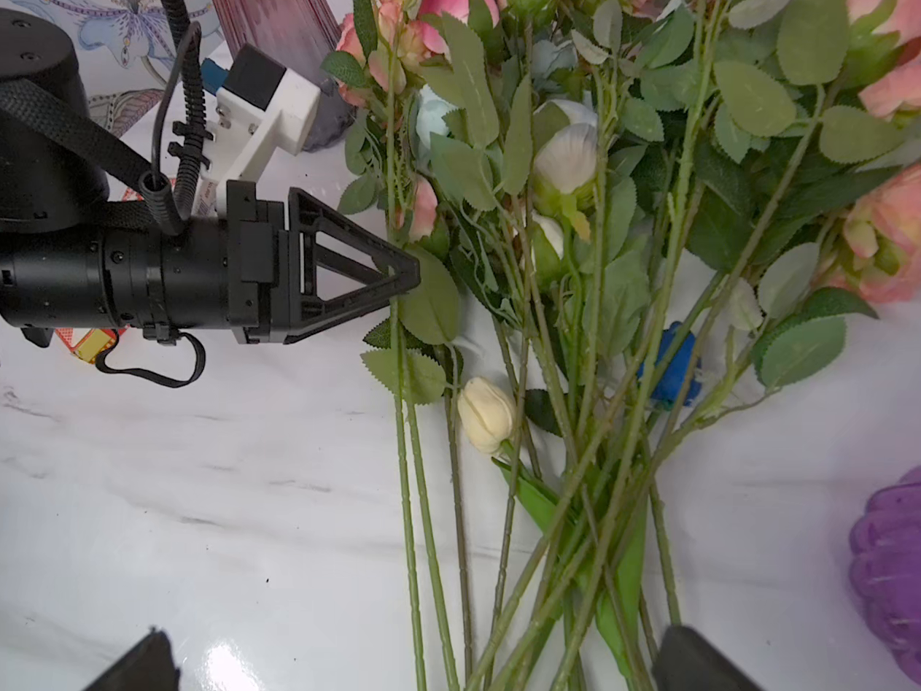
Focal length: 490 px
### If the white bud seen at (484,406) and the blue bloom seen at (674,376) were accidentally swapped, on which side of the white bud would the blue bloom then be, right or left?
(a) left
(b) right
(a)

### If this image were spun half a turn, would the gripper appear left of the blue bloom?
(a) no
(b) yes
(a)

